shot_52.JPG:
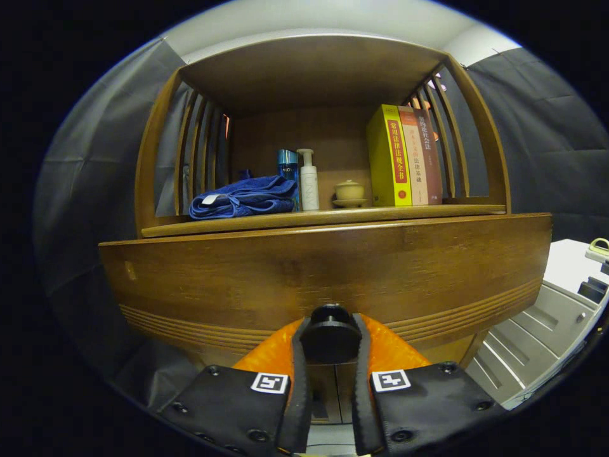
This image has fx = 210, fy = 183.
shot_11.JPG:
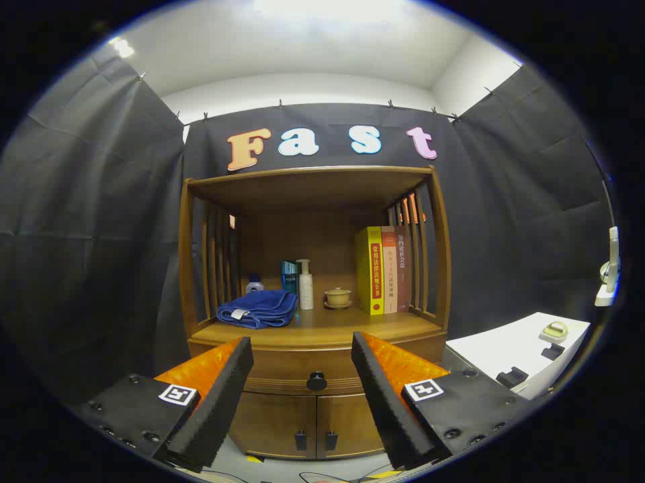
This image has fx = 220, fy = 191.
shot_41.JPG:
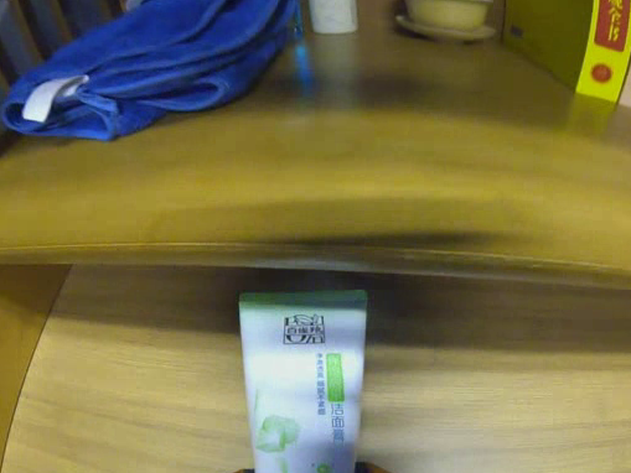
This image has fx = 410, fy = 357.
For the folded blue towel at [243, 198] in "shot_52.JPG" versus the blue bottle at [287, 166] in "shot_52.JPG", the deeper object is the blue bottle.
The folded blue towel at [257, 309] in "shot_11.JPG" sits five hundred thirty-five millimetres from the camera.
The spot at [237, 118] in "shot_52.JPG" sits six hundred fourteen millimetres from the camera.
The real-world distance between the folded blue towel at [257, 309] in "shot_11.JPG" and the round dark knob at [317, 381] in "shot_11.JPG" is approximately two hundred seventy millimetres.
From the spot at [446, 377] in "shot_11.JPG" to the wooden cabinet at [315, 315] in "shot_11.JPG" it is six hundred twenty millimetres.
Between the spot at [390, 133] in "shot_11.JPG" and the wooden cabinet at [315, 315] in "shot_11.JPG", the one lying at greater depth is the spot at [390, 133] in "shot_11.JPG".
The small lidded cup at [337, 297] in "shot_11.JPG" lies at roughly seven hundred nineteen millimetres from the camera.
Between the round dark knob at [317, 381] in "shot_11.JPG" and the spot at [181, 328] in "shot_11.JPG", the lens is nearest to the round dark knob at [317, 381] in "shot_11.JPG".
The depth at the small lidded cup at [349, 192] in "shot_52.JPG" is five hundred twenty-six millimetres.
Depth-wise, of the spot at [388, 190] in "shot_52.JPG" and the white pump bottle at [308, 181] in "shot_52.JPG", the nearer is the spot at [388, 190] in "shot_52.JPG".
